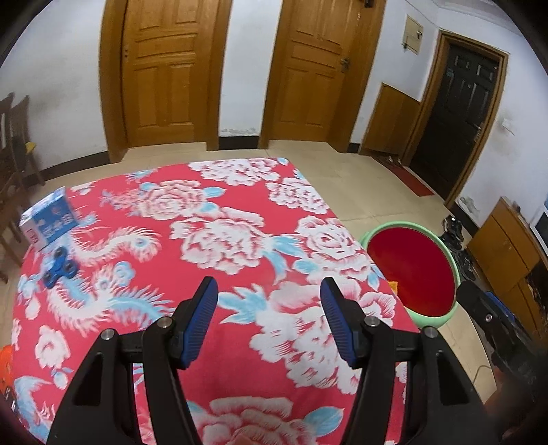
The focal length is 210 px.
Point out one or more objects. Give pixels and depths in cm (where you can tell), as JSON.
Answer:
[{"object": "bin", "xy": [411, 270], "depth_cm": 44.3}, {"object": "red flowered tablecloth", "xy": [240, 212], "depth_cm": 32.0}, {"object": "blue fidget spinner", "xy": [60, 269]}]

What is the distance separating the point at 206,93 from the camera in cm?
145.0

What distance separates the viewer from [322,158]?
186.6 centimetres

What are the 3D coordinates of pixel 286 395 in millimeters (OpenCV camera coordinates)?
(14, 156, 148)

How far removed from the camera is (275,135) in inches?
77.66

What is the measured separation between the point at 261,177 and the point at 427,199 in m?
2.14

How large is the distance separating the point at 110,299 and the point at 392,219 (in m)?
1.58

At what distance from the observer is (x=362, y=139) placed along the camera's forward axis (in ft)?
6.68

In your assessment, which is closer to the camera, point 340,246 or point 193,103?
point 340,246

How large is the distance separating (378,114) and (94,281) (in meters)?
2.47

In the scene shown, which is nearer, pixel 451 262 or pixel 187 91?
pixel 451 262

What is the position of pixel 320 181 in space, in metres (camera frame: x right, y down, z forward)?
(0.368, -0.337, 1.538)

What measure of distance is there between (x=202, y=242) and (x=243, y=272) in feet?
0.23

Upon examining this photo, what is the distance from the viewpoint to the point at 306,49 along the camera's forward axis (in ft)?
4.54

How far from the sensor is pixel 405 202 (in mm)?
1573

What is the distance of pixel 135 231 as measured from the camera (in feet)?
0.85

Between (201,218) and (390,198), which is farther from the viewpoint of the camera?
(390,198)

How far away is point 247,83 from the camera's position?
4.408ft
